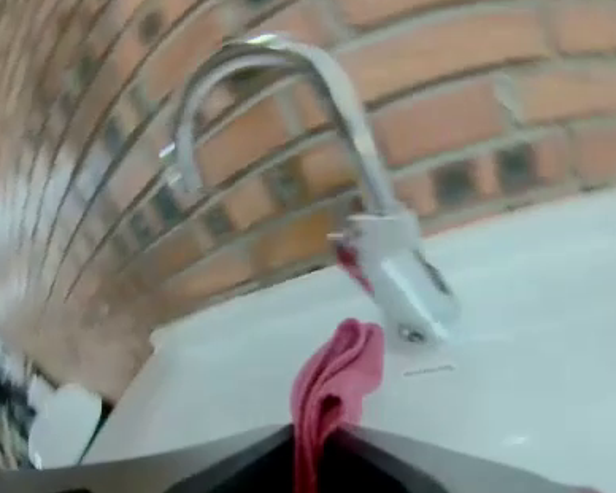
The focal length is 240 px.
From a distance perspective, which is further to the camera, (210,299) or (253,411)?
(210,299)

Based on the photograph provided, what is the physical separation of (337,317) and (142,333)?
515mm

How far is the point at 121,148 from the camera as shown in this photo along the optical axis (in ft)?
0.922

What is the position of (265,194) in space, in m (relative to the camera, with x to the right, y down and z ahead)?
(-0.047, -0.058, 0.270)

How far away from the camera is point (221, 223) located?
0.301 metres

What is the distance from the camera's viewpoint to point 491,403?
0.130 metres

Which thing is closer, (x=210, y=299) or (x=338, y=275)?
(x=338, y=275)

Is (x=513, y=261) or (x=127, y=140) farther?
(x=127, y=140)

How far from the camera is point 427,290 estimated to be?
175mm

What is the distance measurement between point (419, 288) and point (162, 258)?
1.208 ft

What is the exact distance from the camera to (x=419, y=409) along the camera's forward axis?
15.3 cm

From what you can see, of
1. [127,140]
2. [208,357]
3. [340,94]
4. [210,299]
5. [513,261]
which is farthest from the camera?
[210,299]

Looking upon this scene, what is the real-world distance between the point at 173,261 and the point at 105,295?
29.3cm

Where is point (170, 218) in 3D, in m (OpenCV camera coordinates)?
(-0.191, -0.045, 0.315)

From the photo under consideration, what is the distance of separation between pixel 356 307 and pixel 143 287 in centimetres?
39.7

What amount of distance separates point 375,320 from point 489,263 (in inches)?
5.28

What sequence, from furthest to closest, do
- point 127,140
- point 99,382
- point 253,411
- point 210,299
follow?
point 99,382, point 210,299, point 127,140, point 253,411

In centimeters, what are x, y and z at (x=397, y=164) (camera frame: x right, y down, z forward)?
(8.5, -8.0, 22.4)

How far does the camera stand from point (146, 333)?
1.588 feet

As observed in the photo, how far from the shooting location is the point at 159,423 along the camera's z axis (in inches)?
10.48

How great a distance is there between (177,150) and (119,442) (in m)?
0.439

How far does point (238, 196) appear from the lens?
0.279 m

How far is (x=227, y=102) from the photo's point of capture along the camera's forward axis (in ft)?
0.764
